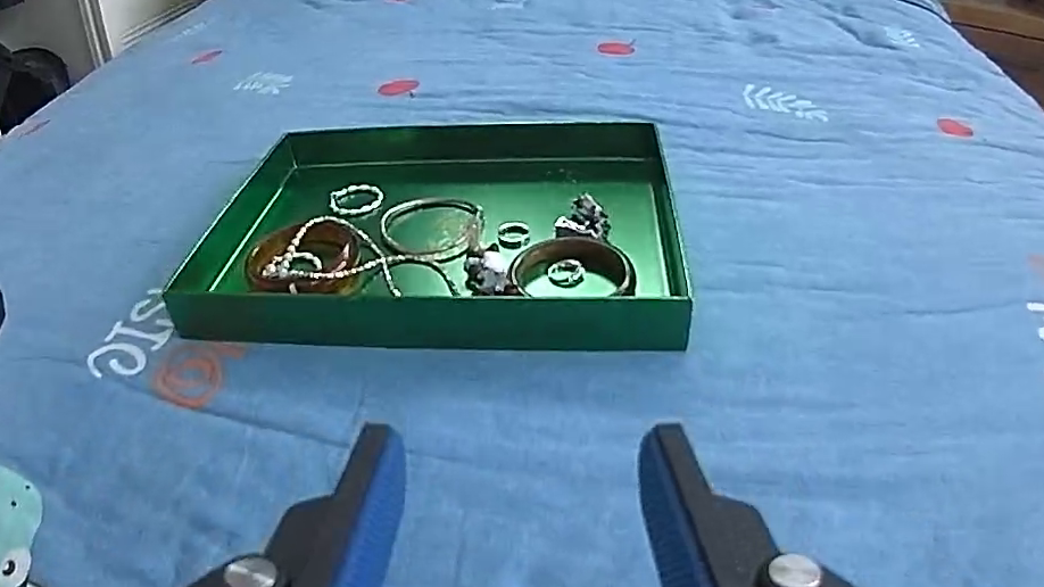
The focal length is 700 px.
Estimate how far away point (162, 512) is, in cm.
28.9
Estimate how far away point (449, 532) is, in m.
0.276
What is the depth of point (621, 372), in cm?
35.2
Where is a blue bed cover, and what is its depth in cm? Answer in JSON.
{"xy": [952, 365], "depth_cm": 33.1}
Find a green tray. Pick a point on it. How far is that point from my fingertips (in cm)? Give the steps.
Where the fingertips would meet: at (528, 448), depth ≈ 12.9 cm
Green tray: at (522, 171), depth ≈ 53.1 cm
Ahead = object depth - fingertip depth = 53.1 - 12.9 = 40.2 cm
Right of the fingertips ≈ -0.1 cm
Down from the fingertips ≈ -10.1 cm
Total distance = √(ahead² + right² + down²) = √(40.2² + (-0.1)² + (-10.1)²) = 41.4 cm
